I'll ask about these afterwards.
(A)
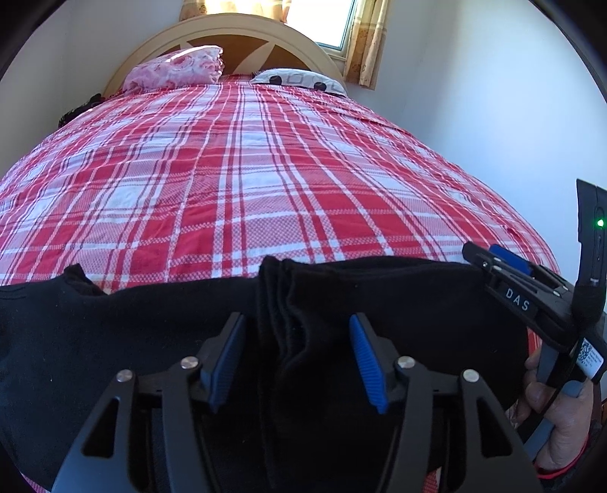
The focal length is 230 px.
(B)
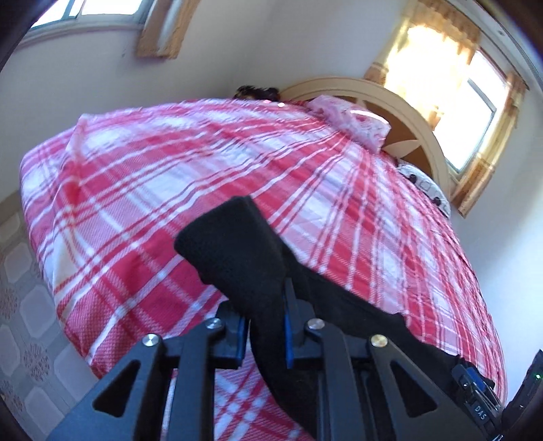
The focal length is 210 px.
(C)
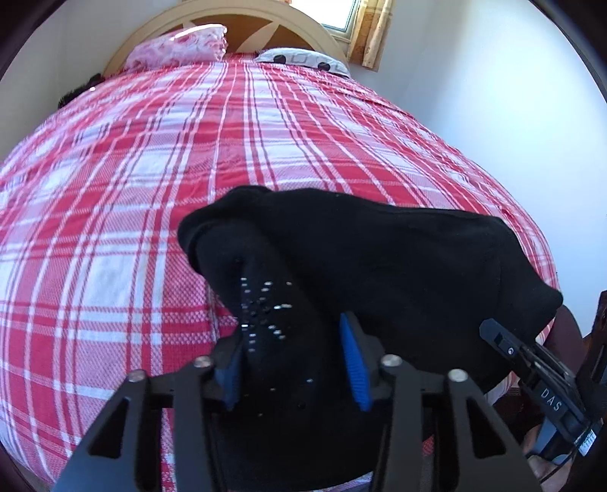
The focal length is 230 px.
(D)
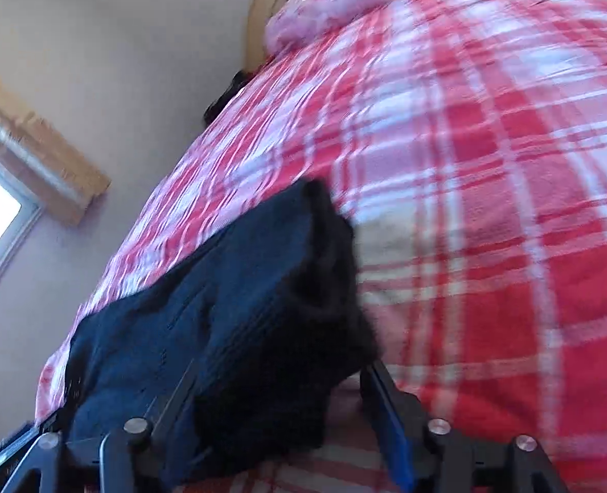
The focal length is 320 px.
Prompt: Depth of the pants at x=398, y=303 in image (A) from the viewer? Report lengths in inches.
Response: 4.9 inches

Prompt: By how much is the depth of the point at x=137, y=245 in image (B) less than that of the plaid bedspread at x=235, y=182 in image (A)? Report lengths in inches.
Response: 2.8 inches

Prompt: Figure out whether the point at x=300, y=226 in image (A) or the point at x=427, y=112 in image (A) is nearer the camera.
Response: The point at x=300, y=226 in image (A)

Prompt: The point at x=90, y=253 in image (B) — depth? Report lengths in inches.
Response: 5.4 inches

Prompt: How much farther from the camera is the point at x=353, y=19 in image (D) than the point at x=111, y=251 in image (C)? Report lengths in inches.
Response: 28.1 inches

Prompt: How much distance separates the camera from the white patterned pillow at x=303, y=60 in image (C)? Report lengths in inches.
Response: 39.6 inches

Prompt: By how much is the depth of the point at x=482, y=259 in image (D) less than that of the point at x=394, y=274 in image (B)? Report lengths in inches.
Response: 7.1 inches

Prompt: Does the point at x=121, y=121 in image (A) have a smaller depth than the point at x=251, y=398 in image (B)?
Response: No

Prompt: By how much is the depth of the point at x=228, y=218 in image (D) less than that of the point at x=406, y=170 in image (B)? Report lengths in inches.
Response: 36.1 inches

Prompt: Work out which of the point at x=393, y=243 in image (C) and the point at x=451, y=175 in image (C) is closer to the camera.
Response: The point at x=393, y=243 in image (C)

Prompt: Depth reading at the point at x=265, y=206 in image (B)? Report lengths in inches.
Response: 10.9 inches

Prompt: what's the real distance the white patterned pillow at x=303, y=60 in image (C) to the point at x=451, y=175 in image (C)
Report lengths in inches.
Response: 48.6 inches

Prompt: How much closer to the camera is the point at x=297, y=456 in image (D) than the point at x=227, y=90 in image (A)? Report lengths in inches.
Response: 24.8 inches

